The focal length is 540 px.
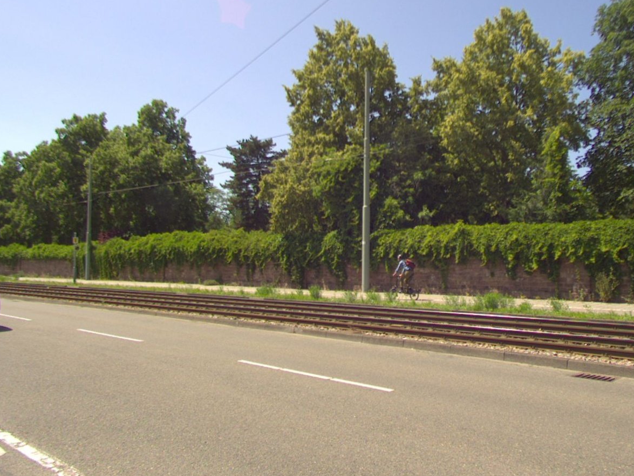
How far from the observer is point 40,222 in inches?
2508

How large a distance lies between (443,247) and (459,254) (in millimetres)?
843

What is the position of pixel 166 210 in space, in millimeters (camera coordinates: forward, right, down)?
(51594, -13918, -2452)

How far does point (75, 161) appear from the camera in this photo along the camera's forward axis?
5686 cm

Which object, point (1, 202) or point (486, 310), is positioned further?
point (1, 202)

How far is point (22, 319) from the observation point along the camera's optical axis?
14556 mm

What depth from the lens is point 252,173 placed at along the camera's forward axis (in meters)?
64.3

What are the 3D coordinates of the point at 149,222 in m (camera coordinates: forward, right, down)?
(51.22, -15.41, -1.34)

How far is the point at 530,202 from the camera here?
22399 millimetres

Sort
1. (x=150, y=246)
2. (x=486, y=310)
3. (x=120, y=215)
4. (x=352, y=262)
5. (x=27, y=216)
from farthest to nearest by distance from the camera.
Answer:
(x=27, y=216) → (x=120, y=215) → (x=150, y=246) → (x=352, y=262) → (x=486, y=310)

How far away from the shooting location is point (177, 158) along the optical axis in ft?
160

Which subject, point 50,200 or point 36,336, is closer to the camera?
point 36,336

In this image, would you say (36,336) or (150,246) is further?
(150,246)

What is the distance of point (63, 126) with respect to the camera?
58032mm

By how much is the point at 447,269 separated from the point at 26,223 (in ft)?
187

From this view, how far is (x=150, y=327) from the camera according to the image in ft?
40.7

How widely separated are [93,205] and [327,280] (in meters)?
37.2

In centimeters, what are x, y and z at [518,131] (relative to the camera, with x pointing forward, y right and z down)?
(2939, 1128, -579)

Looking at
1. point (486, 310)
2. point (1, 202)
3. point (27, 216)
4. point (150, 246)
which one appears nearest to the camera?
point (486, 310)

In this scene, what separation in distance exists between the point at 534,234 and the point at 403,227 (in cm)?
683

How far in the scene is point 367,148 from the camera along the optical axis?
26146mm

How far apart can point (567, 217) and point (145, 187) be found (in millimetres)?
37999

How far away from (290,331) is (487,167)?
22.1m
